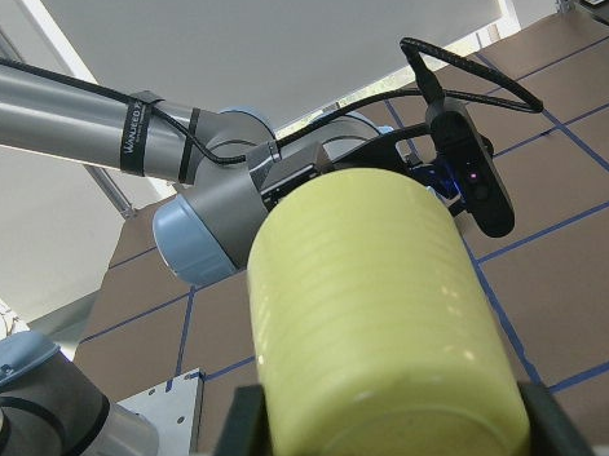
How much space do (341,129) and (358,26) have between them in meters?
1.327

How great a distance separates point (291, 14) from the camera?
164.0 cm

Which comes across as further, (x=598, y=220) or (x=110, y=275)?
(x=110, y=275)

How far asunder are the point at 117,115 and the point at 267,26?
122.3cm

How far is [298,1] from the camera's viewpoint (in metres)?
1.622

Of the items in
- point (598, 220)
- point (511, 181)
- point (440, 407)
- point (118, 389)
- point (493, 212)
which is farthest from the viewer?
point (118, 389)

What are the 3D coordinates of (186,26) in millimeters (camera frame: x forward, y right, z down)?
(1647, -322, -553)

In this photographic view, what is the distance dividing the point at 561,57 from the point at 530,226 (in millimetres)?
526

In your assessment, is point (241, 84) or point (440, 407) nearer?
point (440, 407)

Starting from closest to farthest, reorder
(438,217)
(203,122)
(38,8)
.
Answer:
(438,217) → (203,122) → (38,8)

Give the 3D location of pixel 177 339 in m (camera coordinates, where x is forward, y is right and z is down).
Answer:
(1.034, -0.211, 0.185)

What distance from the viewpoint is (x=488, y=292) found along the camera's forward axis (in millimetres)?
779

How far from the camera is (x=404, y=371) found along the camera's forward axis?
12.2cm

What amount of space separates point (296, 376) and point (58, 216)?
2651mm

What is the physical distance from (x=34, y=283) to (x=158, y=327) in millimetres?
1921

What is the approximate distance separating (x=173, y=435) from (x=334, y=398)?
0.766m

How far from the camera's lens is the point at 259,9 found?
5.350 feet

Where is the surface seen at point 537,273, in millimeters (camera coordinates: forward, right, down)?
(763, 300, 59)

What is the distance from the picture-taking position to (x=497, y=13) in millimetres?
1619

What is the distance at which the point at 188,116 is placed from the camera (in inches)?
21.42

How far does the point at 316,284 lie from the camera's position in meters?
0.148

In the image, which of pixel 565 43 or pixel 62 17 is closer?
pixel 565 43

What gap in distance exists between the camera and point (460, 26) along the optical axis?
1662 mm
